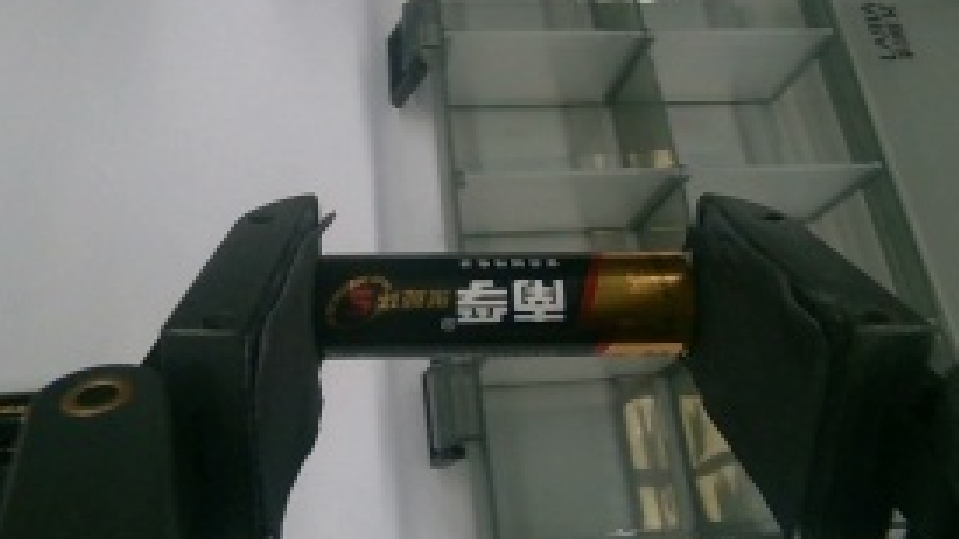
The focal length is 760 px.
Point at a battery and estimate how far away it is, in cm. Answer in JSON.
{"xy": [519, 302], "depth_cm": 8.5}
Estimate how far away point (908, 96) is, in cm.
27.4
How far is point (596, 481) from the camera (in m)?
0.219
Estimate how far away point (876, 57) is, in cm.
27.3
